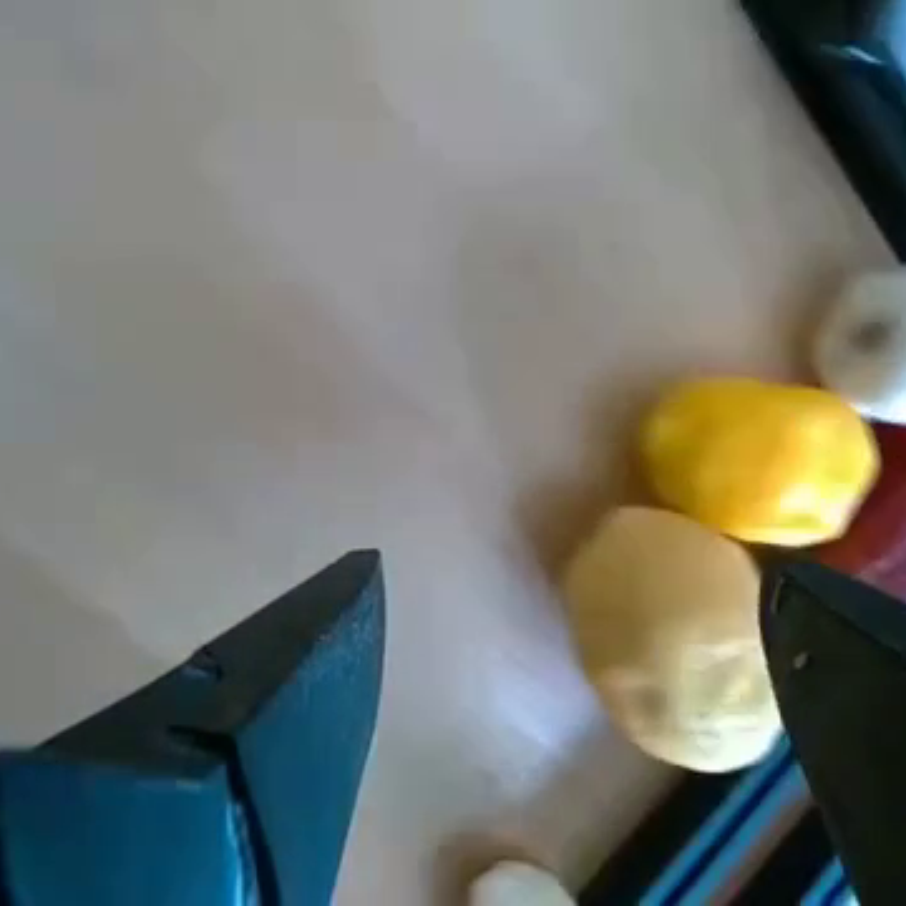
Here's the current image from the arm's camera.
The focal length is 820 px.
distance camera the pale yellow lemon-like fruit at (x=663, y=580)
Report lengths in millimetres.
208 mm
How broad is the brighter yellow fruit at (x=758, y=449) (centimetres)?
4.3 cm
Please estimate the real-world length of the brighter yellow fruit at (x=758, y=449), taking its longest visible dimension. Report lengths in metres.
0.065 m
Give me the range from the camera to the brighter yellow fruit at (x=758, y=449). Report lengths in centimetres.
21.5 cm
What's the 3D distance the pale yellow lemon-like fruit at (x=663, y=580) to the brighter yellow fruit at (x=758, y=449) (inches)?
1.7 in
